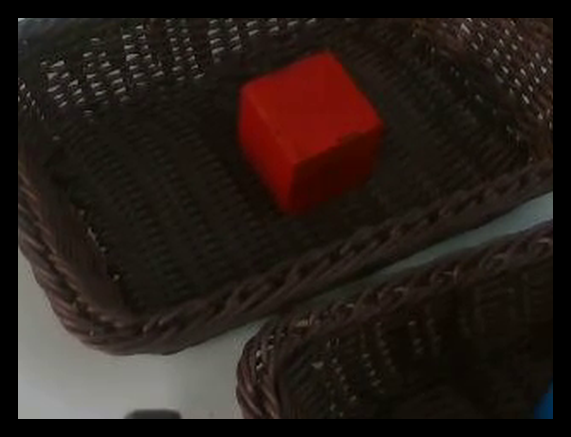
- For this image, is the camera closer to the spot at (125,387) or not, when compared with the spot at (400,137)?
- Yes.
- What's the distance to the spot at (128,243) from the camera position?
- 20 in.
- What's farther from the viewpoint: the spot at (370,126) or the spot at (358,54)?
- The spot at (358,54).
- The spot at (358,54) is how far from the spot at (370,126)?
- 4 in.
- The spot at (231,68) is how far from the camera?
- 22 in.
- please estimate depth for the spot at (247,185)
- 21 in.
